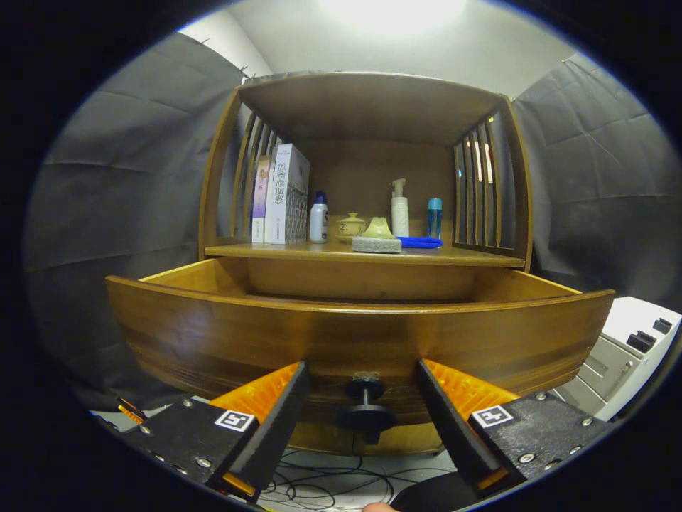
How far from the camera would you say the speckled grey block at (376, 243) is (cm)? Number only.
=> 32.0
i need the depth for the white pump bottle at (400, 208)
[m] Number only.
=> 0.557
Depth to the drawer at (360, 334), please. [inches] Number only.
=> 5.3
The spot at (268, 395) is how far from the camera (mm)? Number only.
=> 96
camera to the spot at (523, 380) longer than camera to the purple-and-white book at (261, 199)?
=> nope
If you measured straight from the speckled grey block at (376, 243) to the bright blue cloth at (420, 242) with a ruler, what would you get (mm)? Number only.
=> 208
